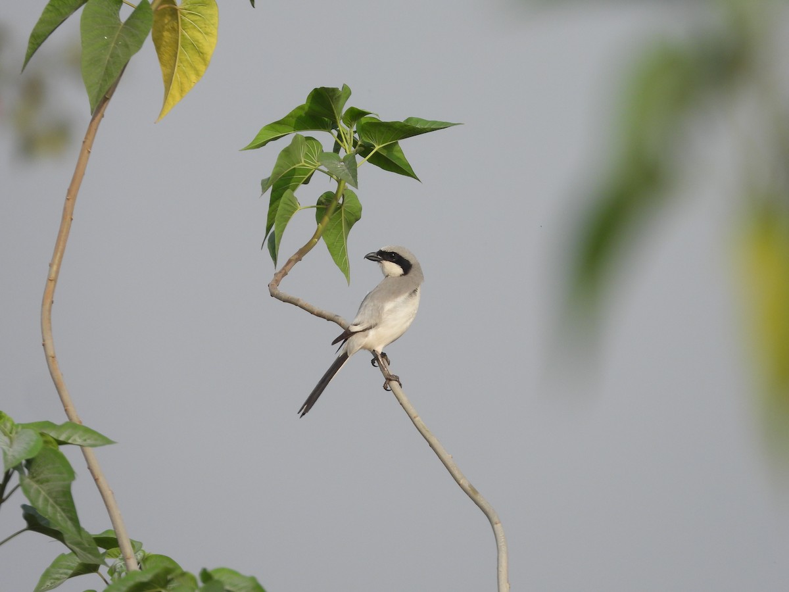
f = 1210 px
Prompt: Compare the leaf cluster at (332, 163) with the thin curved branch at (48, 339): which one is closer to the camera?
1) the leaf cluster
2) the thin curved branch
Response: 2)

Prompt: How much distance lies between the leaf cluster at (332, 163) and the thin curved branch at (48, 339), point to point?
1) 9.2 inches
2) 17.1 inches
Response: 2)

